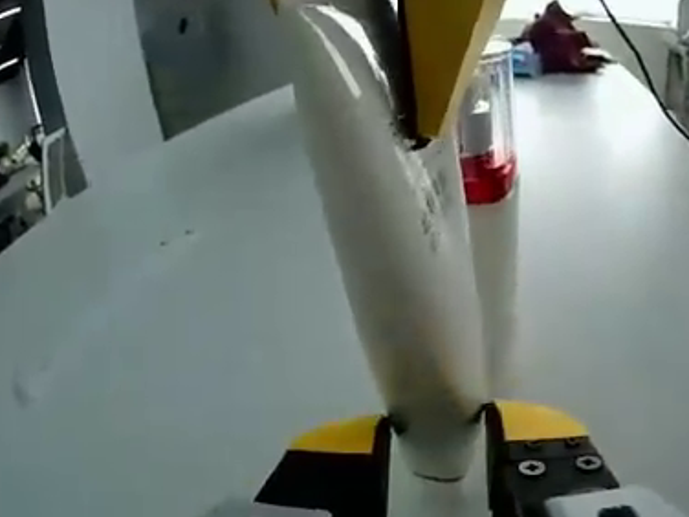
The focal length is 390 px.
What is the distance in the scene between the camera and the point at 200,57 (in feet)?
8.884

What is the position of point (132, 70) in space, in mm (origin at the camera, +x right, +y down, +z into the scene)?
(-1569, -1243, 2218)

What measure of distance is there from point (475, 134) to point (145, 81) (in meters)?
2.949

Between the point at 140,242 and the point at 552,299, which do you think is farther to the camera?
the point at 140,242

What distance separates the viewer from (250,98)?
272.2 centimetres

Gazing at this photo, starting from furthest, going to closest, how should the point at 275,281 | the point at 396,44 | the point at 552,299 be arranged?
the point at 275,281, the point at 552,299, the point at 396,44

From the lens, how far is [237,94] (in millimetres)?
2748

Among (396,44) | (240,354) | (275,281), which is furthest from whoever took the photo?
(275,281)

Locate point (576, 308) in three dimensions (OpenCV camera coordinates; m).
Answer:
(0.147, 0.035, 0.216)

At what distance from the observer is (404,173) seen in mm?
67

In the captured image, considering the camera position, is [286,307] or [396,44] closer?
[396,44]

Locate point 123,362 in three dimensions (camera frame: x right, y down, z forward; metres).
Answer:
(-0.182, 0.085, 0.270)

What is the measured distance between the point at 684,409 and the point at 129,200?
75.8 cm

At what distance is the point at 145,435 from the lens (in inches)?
8.22

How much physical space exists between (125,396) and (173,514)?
10.7 centimetres

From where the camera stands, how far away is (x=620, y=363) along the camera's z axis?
0.568ft

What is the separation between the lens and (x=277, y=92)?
1.250m

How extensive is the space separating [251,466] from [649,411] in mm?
210

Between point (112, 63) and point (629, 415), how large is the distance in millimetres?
2936

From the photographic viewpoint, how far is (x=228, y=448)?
0.638ft

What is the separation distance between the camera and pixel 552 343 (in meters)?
0.202

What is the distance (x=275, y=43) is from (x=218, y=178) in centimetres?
229.1

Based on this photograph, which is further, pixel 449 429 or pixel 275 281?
pixel 275 281
